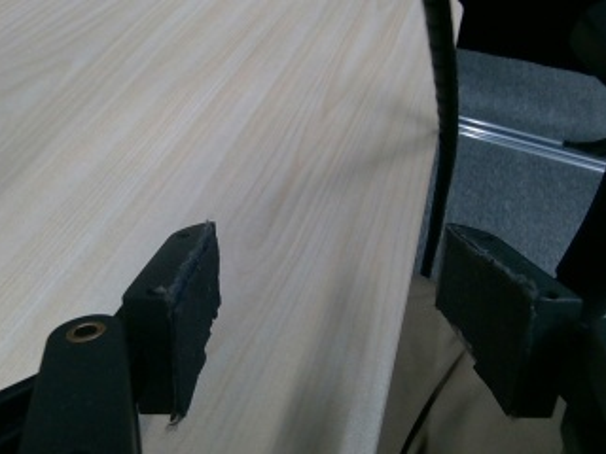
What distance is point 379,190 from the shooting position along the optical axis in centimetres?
21.1

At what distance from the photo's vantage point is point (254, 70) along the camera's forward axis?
0.266 meters

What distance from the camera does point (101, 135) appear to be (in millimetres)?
221

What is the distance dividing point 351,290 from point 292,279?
0.025 m

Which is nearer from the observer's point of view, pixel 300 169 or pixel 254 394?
pixel 254 394

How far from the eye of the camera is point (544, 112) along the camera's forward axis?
1.335 meters

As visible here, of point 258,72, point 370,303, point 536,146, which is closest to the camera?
point 370,303

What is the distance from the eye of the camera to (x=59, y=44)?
271mm

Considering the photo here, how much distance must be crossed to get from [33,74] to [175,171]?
0.419 ft

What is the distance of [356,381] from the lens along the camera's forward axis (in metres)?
0.153

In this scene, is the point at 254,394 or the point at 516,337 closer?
the point at 516,337

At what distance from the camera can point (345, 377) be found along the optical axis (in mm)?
153

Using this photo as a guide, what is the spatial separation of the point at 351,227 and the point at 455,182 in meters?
1.013

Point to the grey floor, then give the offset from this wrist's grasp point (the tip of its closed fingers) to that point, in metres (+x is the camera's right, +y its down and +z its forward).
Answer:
(519,190), offset (0.581, -0.108, 1.008)

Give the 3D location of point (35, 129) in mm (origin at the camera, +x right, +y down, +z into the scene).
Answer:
(-147, -53, 220)

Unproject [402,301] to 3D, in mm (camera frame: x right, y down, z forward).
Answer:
(42, 32, 174)

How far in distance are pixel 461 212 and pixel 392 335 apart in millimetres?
973

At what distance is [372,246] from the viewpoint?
0.190m
